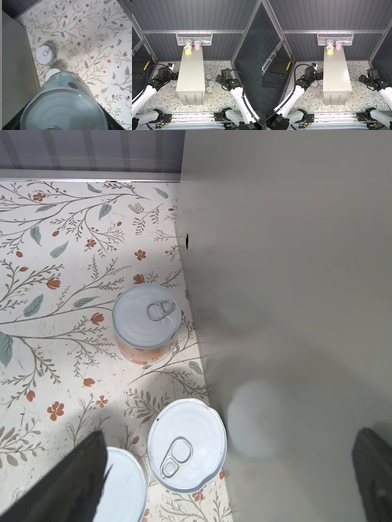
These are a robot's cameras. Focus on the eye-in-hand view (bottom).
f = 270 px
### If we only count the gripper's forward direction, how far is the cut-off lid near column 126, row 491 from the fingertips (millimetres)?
73

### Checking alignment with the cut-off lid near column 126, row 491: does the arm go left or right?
left

